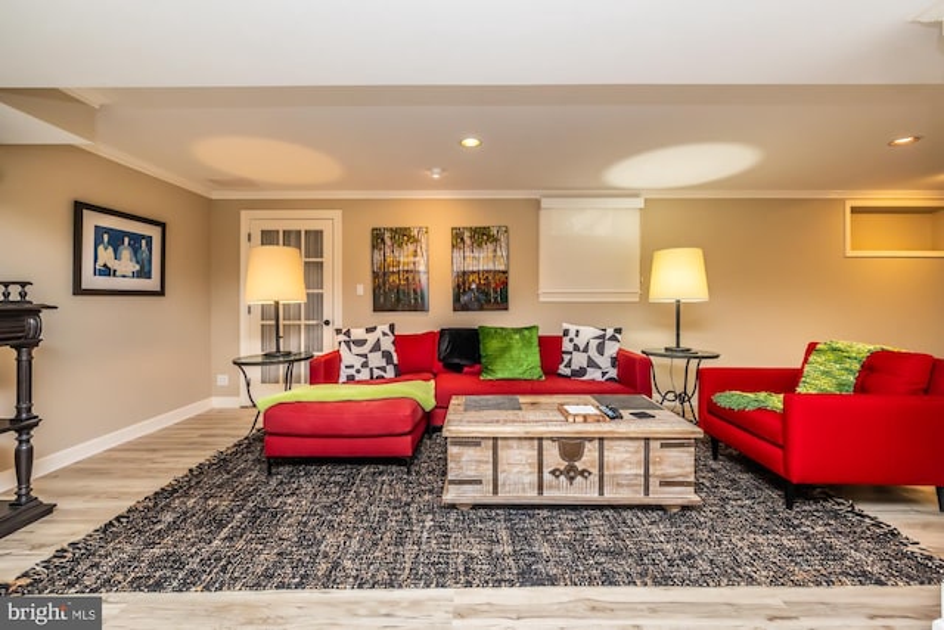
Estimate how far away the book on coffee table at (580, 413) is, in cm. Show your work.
Opposite edges: (561, 413), (604, 413)
True size ≈ 22.9 cm
Size in the image = 604 − 561 = 43 px
Focal length ≈ 440 px
Depth = focal length × true size ÷ size in the image = 440 × 22.9 ÷ 43 = 234.3 cm
